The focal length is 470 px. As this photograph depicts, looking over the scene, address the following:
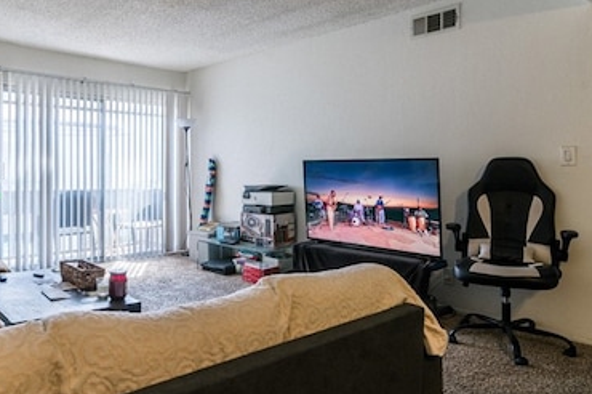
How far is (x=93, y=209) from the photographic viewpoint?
511cm

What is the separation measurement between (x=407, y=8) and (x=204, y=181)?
3.19 m

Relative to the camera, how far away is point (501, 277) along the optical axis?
2.97 meters

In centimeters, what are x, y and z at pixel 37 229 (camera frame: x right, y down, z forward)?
(-275, 35, 469)

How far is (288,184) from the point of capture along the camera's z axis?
4.90m

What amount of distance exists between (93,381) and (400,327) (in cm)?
94

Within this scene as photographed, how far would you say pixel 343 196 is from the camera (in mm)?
4035

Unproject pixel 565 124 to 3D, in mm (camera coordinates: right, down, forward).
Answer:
(1732, -490, 3277)

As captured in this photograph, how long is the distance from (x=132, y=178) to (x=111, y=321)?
4.78 meters

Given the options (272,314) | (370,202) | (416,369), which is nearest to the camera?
(272,314)

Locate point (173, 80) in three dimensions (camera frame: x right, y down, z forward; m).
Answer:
(-1.61, -1.52, 5.86)

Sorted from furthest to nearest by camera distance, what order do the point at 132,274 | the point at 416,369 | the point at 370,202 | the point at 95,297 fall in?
1. the point at 132,274
2. the point at 370,202
3. the point at 95,297
4. the point at 416,369

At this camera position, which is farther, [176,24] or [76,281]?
[176,24]

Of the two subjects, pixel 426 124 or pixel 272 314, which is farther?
pixel 426 124

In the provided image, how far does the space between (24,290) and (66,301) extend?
0.37 meters

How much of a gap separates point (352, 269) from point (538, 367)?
6.00 feet

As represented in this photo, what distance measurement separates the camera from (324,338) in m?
1.28

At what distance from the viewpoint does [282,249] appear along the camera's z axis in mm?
4633

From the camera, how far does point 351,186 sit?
3970mm

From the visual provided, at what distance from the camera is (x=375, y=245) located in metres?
3.86

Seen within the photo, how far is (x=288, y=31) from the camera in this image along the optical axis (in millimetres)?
4360

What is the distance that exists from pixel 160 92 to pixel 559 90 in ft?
13.9

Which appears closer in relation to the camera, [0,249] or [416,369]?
[416,369]
